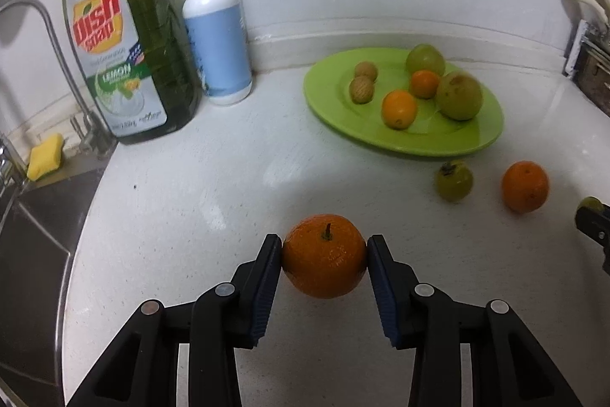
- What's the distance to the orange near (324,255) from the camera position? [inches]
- 3.9 inches
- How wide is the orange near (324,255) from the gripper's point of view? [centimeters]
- 3.5 centimeters
